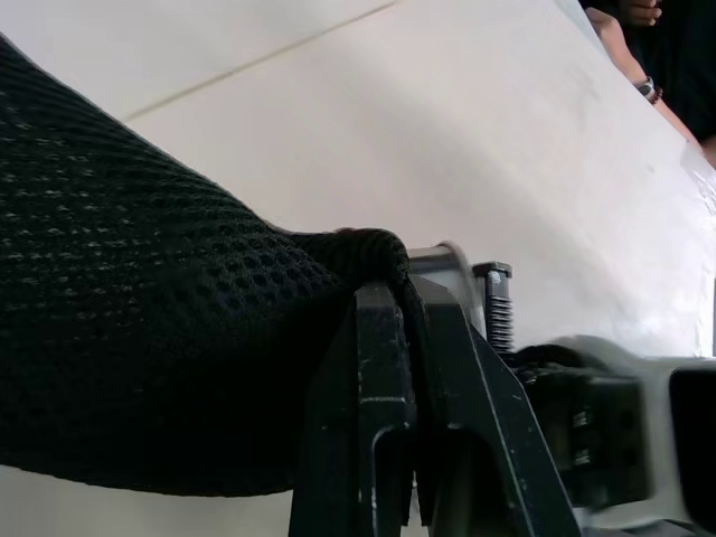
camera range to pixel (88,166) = 8.6 centimetres.
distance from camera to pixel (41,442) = 8.1 centimetres.
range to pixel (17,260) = 7.6 centimetres.
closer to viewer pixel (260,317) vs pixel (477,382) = Pixel (477,382).
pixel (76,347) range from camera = 7.8 centimetres.
